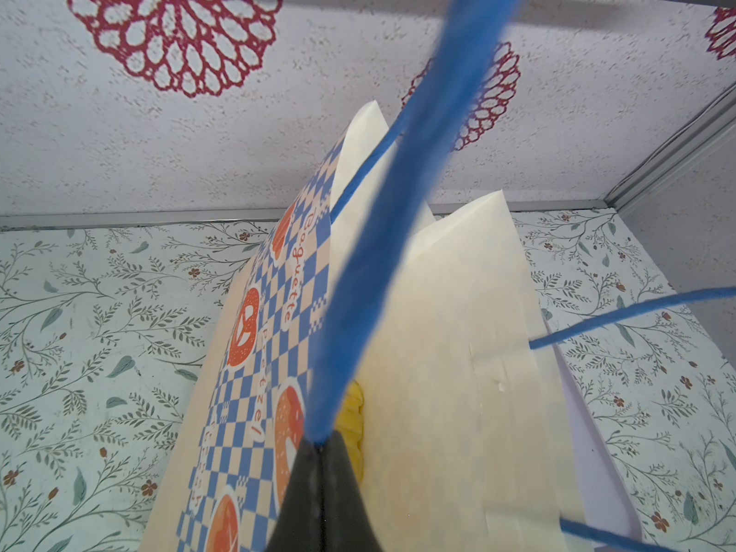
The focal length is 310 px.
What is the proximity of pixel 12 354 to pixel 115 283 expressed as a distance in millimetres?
130

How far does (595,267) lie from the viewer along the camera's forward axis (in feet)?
1.95

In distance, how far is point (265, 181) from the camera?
1.603 ft

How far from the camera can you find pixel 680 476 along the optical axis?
442 mm

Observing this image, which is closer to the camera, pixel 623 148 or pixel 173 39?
pixel 173 39

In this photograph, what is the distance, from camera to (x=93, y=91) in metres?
0.32

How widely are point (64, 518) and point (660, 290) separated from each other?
0.88 m

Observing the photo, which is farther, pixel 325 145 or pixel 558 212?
pixel 558 212

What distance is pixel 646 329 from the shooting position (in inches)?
21.70

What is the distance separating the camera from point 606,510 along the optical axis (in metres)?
0.40

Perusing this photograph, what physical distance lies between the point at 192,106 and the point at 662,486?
2.388 ft

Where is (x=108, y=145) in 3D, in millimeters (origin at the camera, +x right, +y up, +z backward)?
(-348, 164, -370)

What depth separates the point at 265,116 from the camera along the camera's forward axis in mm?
402

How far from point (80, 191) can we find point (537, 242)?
2.478 ft

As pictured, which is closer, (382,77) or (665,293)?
(382,77)

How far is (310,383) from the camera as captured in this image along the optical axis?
0.335ft

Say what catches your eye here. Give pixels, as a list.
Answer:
- blue cord handle (368,286)

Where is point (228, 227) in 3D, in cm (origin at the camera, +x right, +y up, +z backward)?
(-22.5, 7.2, -47.0)
